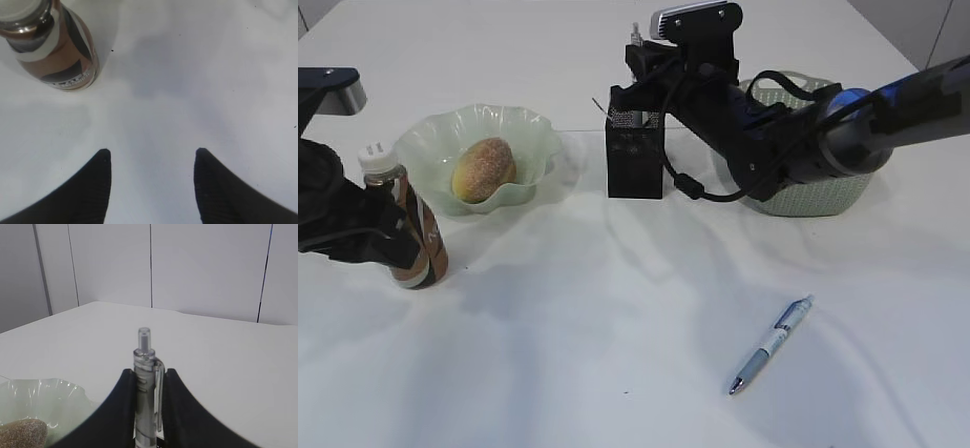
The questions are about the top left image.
How far should the fingers shift up or down, in the wrist frame, to be in line with the coffee bottle at <51, 44>? Answer in inches.
It's 2.3 inches up.
Approach-axis distance from fingertips to the coffee bottle at <51, 44>, please. Answer in inches.
I'd say 1.4 inches.
From the wrist camera, does the coffee bottle at <51, 44> show up left or right of the gripper?
Pretty sure it's left.
